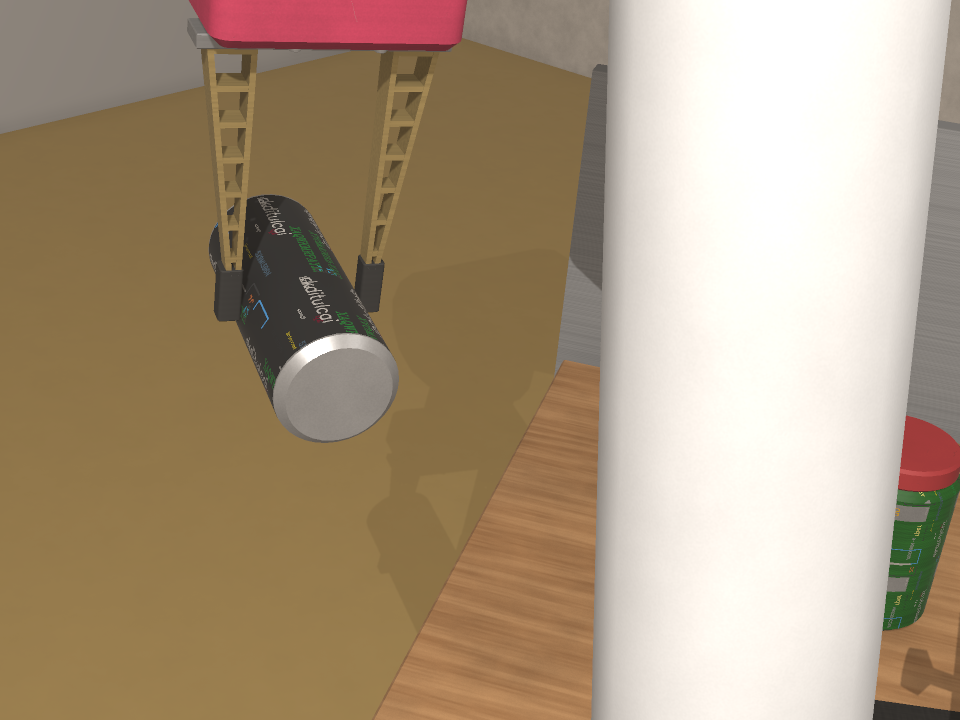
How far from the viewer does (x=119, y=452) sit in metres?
2.230

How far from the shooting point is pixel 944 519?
87.5 centimetres

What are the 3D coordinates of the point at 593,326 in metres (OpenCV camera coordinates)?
(0.099, -0.029, 1.212)

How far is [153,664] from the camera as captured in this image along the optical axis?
1.803 metres

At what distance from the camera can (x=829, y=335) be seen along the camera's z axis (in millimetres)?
330

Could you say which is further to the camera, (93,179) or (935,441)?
(93,179)

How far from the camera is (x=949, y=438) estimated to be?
2.926ft

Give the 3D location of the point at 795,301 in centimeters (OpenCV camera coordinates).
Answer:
(7.4, -1.4, 32.7)

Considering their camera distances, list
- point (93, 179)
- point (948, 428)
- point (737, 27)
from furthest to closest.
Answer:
point (93, 179)
point (948, 428)
point (737, 27)

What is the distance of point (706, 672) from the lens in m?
0.366

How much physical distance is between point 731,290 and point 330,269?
0.301 meters

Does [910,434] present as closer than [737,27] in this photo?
No

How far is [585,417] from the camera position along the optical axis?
1.124 metres

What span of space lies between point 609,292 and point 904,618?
0.623 meters

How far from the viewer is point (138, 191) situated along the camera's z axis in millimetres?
3175

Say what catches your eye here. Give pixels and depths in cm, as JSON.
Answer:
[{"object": "can", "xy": [308, 326], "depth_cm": 55.9}]

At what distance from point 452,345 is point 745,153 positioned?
233.2cm

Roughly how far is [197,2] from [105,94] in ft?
10.713
